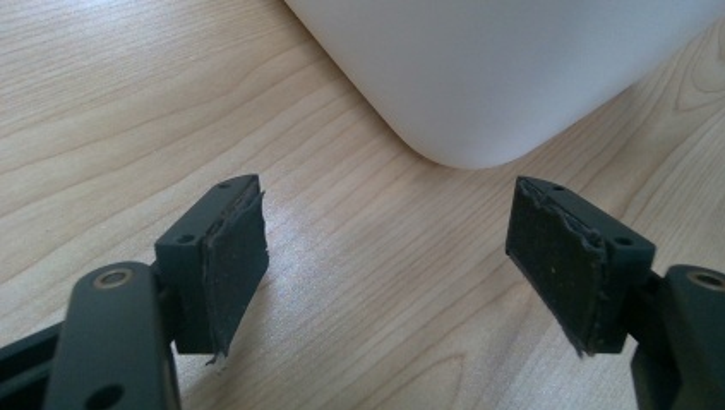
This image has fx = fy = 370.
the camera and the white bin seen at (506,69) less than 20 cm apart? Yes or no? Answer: Yes.
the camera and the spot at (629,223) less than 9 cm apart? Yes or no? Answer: No.
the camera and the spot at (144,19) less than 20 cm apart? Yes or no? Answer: Yes.
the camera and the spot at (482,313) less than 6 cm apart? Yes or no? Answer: No.
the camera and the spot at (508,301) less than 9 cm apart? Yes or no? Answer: No.
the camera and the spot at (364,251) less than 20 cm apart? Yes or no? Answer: Yes.
